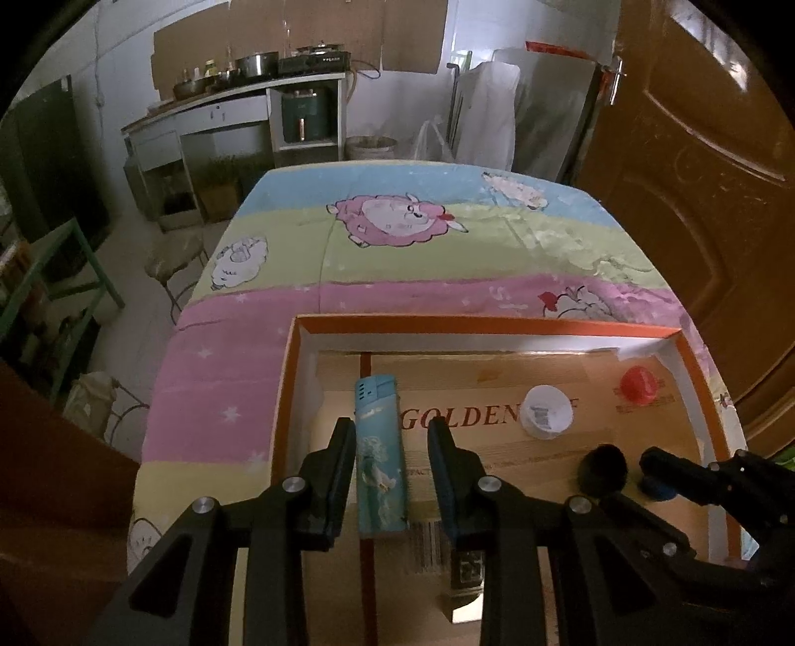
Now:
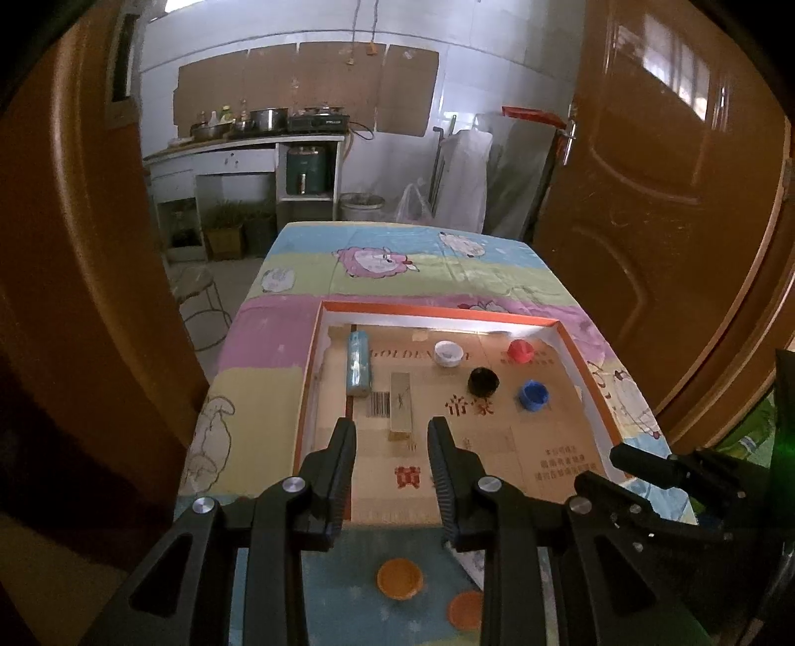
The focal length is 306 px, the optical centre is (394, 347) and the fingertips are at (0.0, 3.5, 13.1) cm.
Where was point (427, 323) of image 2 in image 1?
[501, 344]
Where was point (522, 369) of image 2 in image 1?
[642, 420]
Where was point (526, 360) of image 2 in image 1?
[648, 403]
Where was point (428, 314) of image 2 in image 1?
[502, 329]
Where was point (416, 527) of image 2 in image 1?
out of view
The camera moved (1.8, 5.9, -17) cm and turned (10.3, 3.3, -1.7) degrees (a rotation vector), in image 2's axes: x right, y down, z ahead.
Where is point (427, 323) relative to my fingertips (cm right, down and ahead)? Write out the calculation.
In image 1: (501, 344)
Lens distortion: small
Corrected for the turn = (501, 344) rotated by (-10.3, -3.3, 1.7) degrees = (482, 402)
Disparity in y = 402 - 323 = 79 px
Pixels from centre = 402 - 347 = 55 px
Depth = (focal length * move down - pixels from centre * move ahead) / disparity = (306 * 5.9 - 55 * (-17)) / 79 = (1805.4 - (-935)) / 79 = 2740.4 / 79 = 34.7 cm
Right of the camera = (x - centre x) * depth / focal length = (427 - 394) * 34.7 / 306 = 3.7 cm
Down from the camera = (y - centre y) * depth / focal length = (323 - 347) * 34.7 / 306 = -2.7 cm
From the fingertips = (right, down, depth) - fingertips = (3.7, -2.7, 34.7) - (0.0, 3.5, 13.1) = (3.7, -6.2, 21.6) cm
Between the fingers? no
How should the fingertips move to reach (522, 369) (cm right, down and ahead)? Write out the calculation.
In image 1: (642, 420)
Lens distortion: too large to triangulate
Depth by eye ≈ 32.4 cm
Right of the camera ≈ 14.6 cm
Down from the camera ≈ 2.5 cm
From the fingertips = (right, down, depth) - fingertips = (14.6, 2.5, 32.4) - (0.0, 3.5, 13.1) = (14.6, -1.0, 19.3) cm
Between the fingers? no
